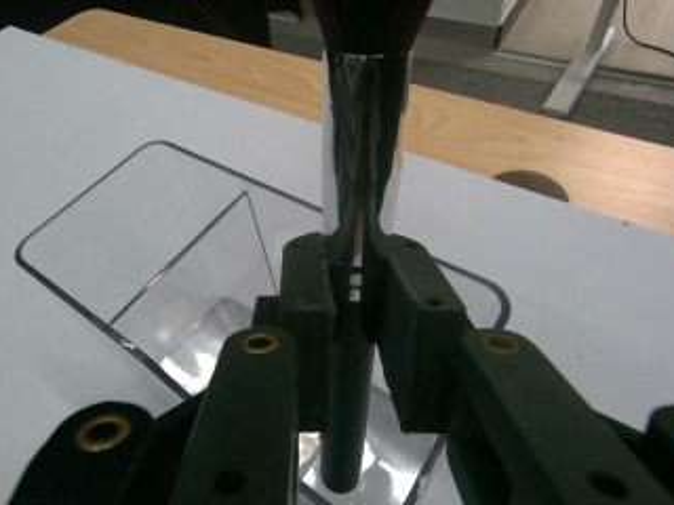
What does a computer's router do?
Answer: Directs data between networks
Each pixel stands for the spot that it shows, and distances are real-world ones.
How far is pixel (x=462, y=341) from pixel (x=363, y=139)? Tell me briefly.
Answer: It's about 3.8 centimetres.
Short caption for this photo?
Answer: Gripper holding a brush over a clear organiser
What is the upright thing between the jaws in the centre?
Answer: A brush with a dark handle
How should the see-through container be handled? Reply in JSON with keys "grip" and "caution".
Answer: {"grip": "hold gently by the outer walls", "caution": "avoid squeezing hard or scratching the clear sides"}
